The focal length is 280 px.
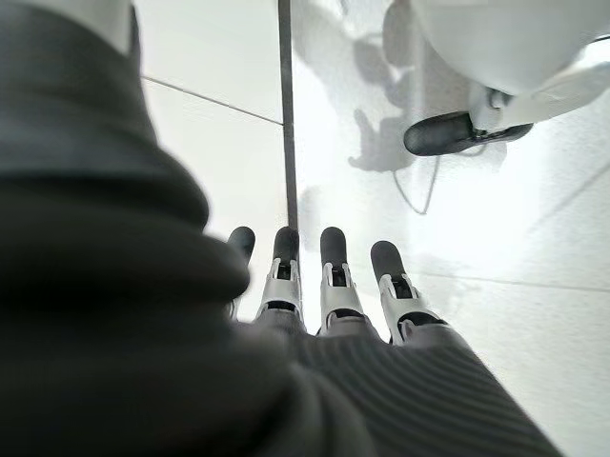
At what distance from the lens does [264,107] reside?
1.604 ft

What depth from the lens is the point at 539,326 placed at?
48.1 cm

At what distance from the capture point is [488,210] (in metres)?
0.50

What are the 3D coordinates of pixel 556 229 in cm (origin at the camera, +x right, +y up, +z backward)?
(44.4, 0.1, -45.7)

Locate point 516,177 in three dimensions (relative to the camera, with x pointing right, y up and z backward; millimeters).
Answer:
(391, 90, -475)

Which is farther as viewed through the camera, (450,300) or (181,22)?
(450,300)

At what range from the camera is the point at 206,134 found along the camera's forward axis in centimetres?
37.1

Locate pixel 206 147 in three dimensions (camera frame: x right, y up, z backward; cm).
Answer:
(-10.1, 11.0, -37.1)

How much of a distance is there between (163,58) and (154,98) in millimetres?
49

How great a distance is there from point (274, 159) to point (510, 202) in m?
0.41

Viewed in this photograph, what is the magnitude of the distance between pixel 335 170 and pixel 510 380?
0.51m

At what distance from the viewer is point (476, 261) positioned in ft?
1.69

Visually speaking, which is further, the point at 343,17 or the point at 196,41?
the point at 343,17

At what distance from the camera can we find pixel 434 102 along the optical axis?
0.52 meters

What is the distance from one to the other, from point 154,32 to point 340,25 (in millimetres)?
418

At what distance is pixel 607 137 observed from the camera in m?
0.41

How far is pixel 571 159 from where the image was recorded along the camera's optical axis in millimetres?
439

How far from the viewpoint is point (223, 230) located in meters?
0.41

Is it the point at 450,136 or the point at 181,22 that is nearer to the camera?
the point at 181,22

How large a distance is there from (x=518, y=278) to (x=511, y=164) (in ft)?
0.65

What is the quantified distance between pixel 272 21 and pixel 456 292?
603 millimetres
